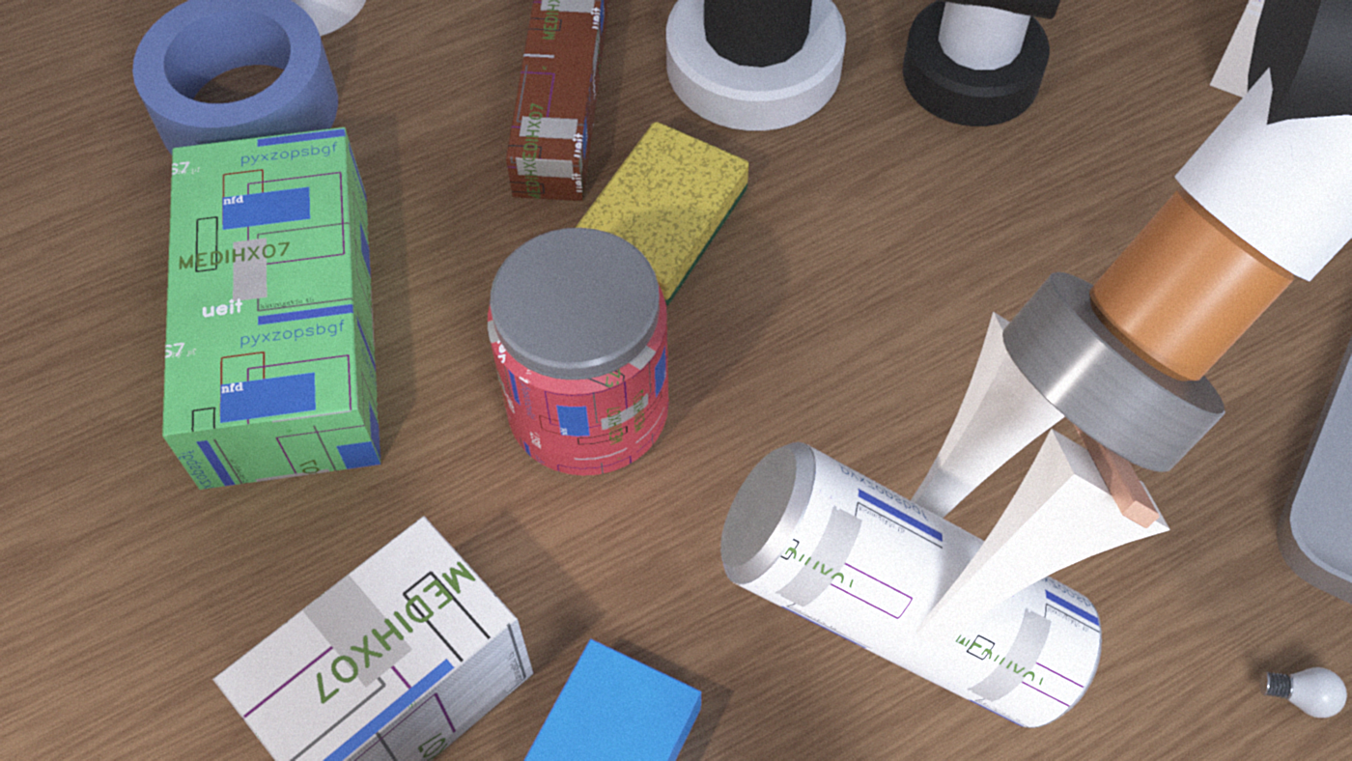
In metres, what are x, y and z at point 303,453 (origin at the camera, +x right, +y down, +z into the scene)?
(-0.195, 0.038, 0.727)

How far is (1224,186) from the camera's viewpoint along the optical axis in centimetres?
40.3

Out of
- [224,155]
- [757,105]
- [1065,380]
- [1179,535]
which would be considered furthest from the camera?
[757,105]

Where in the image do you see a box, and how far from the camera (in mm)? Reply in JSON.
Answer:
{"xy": [269, 311], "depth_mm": 726}

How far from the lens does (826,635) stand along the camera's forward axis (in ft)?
2.30

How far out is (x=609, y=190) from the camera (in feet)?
2.66

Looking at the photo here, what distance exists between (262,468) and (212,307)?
0.09m

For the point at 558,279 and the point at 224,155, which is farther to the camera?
the point at 224,155

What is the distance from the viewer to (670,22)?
0.87 meters

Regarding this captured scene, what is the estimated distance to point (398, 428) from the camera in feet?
2.50

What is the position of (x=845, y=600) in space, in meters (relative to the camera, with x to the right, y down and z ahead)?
(0.056, 0.073, 0.458)

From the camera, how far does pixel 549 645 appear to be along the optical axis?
0.70 metres

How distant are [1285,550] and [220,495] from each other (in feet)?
1.84

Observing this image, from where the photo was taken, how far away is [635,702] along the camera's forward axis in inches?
25.75

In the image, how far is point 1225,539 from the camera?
2.382 feet

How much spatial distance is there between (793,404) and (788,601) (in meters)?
0.31

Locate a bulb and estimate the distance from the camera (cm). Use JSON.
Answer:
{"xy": [1308, 690], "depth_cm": 66.5}

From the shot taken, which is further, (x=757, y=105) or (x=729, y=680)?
(x=757, y=105)

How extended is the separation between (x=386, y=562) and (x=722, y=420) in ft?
0.69
